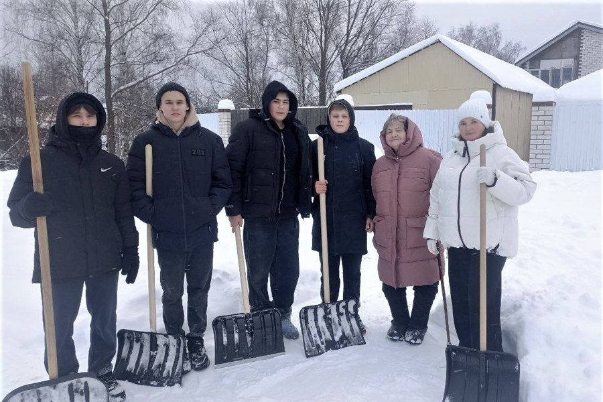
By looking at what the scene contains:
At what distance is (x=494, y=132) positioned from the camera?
2.56 meters

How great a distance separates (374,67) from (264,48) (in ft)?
42.2

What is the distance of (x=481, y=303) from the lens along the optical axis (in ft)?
8.23

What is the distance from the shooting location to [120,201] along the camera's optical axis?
105 inches

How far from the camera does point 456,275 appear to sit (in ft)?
9.05

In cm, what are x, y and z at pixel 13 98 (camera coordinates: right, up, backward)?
(-883, 316, -1302)

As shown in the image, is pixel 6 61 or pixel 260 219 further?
pixel 6 61

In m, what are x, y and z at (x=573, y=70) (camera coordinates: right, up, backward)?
(13.68, 6.58, -21.31)

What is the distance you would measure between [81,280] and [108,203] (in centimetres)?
47

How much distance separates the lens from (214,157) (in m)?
3.00

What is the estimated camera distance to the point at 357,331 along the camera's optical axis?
3.29 metres

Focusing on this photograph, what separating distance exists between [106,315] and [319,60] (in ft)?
78.7

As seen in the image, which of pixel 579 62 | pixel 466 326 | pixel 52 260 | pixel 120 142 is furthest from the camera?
pixel 579 62

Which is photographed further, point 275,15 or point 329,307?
point 275,15

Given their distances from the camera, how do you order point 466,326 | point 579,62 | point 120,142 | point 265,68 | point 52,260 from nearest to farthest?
point 52,260, point 466,326, point 120,142, point 579,62, point 265,68

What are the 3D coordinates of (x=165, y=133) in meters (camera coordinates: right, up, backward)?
(-0.92, 0.46, -2.88)

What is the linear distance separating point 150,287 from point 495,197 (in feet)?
7.73

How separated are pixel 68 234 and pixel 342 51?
24.6 metres

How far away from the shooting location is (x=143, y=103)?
14.8 metres

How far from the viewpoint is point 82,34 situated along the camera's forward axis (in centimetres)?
1371

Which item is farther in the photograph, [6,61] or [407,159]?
[6,61]

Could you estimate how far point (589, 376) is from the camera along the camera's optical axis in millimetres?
2246

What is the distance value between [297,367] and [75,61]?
1437 cm
